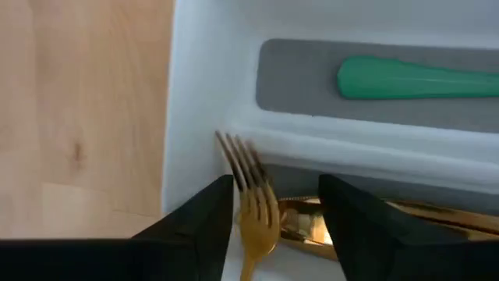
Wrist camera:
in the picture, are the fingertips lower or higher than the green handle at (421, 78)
lower
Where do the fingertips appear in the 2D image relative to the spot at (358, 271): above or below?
above
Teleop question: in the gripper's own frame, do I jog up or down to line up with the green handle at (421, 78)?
up
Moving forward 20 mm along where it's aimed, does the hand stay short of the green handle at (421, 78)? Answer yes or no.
no
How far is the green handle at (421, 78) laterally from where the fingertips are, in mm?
right 58 mm
